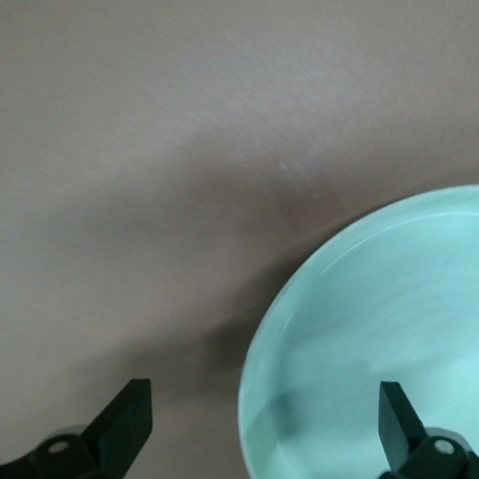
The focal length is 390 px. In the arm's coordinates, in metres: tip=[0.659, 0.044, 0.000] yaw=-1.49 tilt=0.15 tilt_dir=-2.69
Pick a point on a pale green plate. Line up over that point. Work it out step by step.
Pale green plate: pixel (463, 294)
Where the gripper would land: (266, 390)
Offset right in the picture: about 0.084 m
Offset up in the picture: about 0.038 m
Picture right, in the arm's axes = (cos(yaw), sin(yaw)) = (cos(-1.49), sin(-1.49)) = (0.081, -0.997)
Picture up, in the arm's axes = (-sin(yaw), cos(yaw)) = (0.997, 0.081)
Move = offset right * picture right + offset up * picture up = 0.084 * (0.081, -0.997) + 0.038 * (0.997, 0.081) = (0.045, -0.081) m
Goal = tip + move = (0.659, 0.044) + (0.045, -0.081) = (0.704, -0.037) m
Distance to move = sqrt(0.045^2 + (-0.081)^2) = 0.093 m
Lined up before the move (within 0.02 m)? 0.093 >= 0.02, so no
